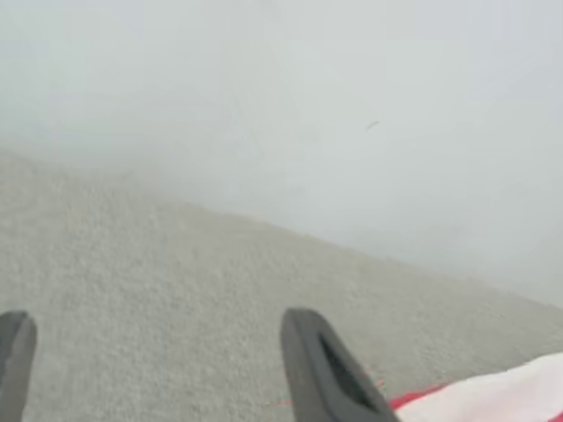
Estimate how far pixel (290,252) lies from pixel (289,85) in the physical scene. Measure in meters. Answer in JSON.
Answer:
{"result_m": 0.262}
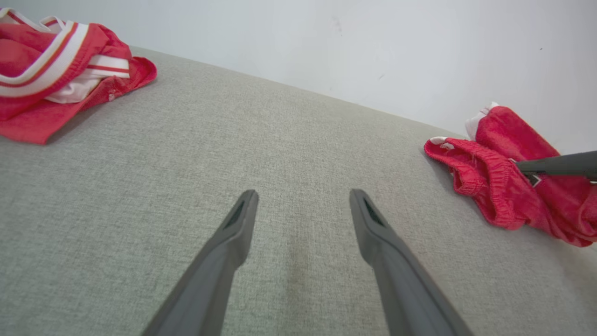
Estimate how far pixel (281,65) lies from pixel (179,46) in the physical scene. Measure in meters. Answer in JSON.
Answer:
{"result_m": 0.254}
